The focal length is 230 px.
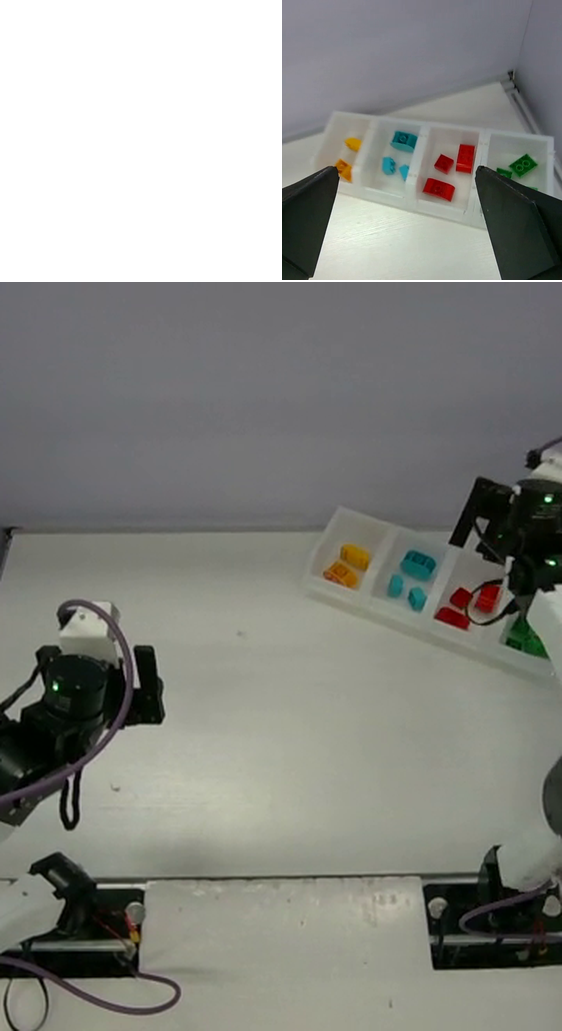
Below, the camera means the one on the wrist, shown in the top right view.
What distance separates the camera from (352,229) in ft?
1.582

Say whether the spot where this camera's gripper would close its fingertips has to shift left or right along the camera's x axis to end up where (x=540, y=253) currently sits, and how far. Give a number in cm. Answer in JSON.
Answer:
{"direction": "right", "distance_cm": 5.0}

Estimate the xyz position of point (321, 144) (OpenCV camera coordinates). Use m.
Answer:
(-0.227, 0.011, 0.503)

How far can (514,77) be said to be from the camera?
625 millimetres

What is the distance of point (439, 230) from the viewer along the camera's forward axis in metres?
0.456

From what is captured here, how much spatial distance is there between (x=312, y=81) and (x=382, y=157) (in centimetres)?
23.7

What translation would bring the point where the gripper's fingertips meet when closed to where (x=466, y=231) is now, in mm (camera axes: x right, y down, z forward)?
(95, 155, 299)

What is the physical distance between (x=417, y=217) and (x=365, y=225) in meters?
0.112

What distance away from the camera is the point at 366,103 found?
0.605 meters

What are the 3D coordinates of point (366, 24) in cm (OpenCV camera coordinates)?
(-10.5, -21.8, 42.3)

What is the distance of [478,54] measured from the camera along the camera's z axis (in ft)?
1.811

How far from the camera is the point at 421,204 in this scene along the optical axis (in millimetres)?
440

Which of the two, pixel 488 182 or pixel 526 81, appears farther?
pixel 526 81

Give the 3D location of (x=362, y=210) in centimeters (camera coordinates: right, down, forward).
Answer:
(-13.2, 15.5, 49.9)

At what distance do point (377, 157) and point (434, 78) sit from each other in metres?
0.245

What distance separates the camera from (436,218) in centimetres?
46.7

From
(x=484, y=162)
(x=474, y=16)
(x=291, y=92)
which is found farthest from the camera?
(x=291, y=92)

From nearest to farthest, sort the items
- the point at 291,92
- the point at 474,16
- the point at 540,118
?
the point at 474,16 < the point at 291,92 < the point at 540,118

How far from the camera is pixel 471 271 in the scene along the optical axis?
41.6 cm

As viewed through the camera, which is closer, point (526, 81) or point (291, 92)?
point (291, 92)

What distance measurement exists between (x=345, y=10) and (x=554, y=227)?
1.462 ft

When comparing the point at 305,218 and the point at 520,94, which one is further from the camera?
the point at 520,94

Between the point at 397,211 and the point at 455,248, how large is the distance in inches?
5.38

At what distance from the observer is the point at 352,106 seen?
603mm

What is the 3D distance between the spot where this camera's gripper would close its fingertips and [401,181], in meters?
0.369

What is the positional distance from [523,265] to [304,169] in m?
0.591

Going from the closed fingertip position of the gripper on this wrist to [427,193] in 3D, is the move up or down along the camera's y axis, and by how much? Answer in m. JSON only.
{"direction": "down", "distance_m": 0.090}
